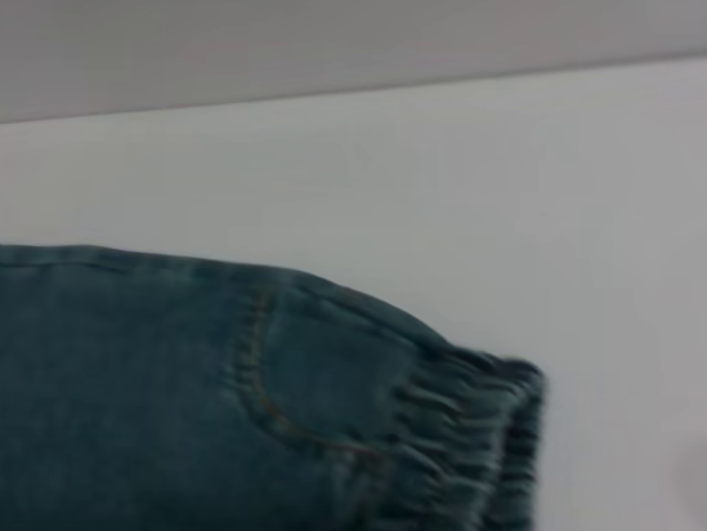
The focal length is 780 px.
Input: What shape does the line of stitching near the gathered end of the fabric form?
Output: A curved arc
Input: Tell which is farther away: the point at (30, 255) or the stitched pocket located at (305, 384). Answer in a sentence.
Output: The point at (30, 255) is further.
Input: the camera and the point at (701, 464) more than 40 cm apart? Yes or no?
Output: no
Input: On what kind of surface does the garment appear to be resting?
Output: A plain, pale surface
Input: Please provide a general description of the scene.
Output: A dark blue denim garment with an elasticated, gathered end extends into view from the left. It appears against a plain, whitish surface, with a greyer band along the top of the image. The photograph is dim and somewhat blurred.
